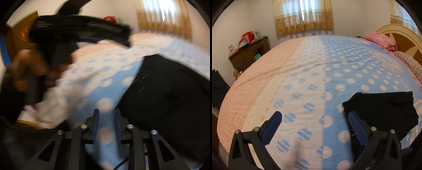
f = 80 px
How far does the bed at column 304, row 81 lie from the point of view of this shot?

I'd estimate 0.281 m.

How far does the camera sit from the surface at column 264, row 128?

Looks like 0.064 m.

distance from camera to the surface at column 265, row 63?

It's 0.433 m away.

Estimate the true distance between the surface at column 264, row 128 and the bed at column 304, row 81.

0.229 m

